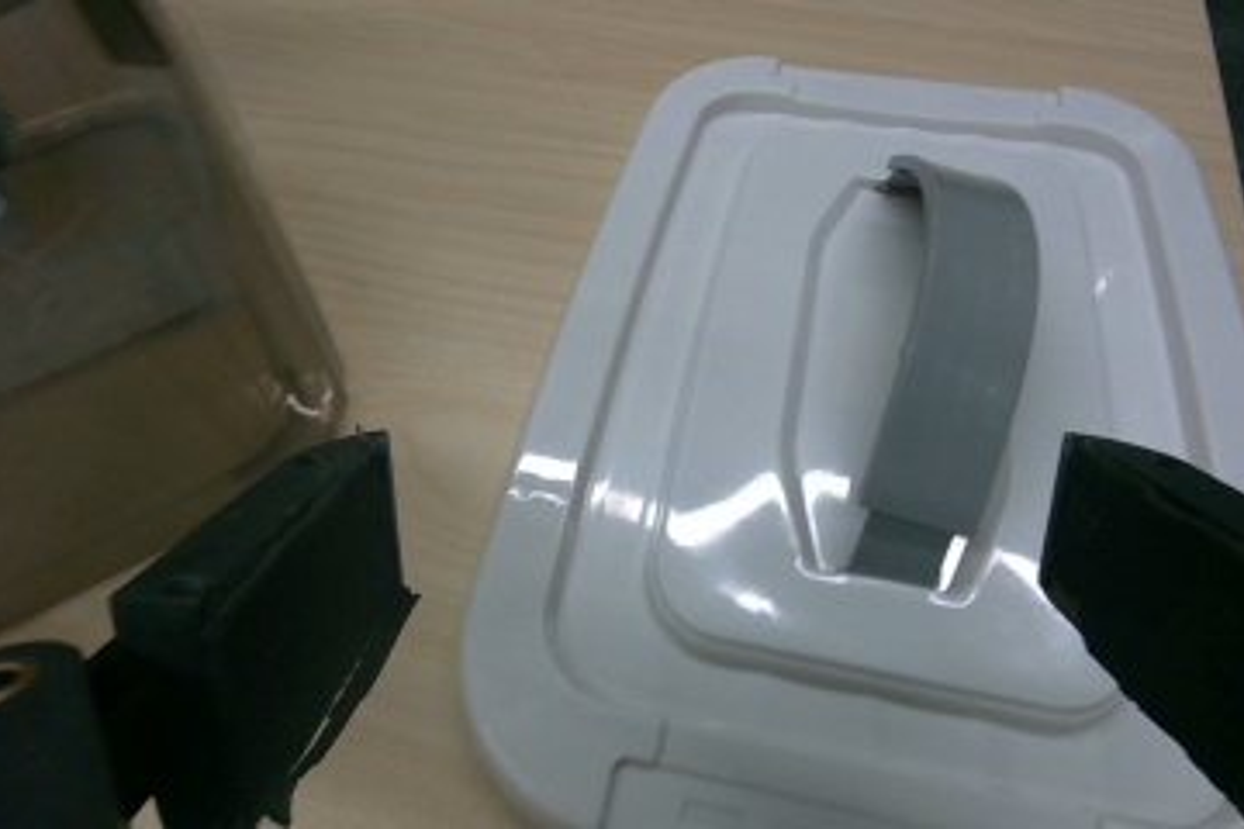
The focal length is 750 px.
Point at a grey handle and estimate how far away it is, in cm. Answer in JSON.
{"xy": [958, 371], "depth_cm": 14.7}
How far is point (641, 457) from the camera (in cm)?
17.7
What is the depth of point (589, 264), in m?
0.207
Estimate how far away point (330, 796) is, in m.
0.146
